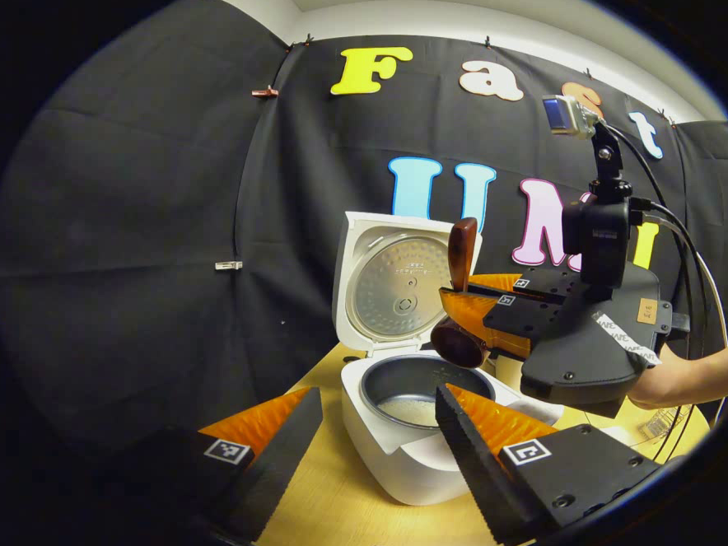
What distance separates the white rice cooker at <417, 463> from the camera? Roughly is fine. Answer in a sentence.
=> The white rice cooker at <417, 463> lies at roughly 18 cm from the camera.
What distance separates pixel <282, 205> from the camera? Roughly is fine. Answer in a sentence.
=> Pixel <282, 205> lies at roughly 83 cm from the camera.
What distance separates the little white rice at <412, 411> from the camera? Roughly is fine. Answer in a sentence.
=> The little white rice at <412, 411> lies at roughly 41 cm from the camera.
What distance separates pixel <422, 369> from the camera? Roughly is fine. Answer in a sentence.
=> Pixel <422, 369> lies at roughly 45 cm from the camera.
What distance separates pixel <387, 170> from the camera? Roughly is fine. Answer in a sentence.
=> Pixel <387, 170> lies at roughly 75 cm from the camera.
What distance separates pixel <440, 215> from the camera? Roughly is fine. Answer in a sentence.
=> Pixel <440, 215> lies at roughly 74 cm from the camera.
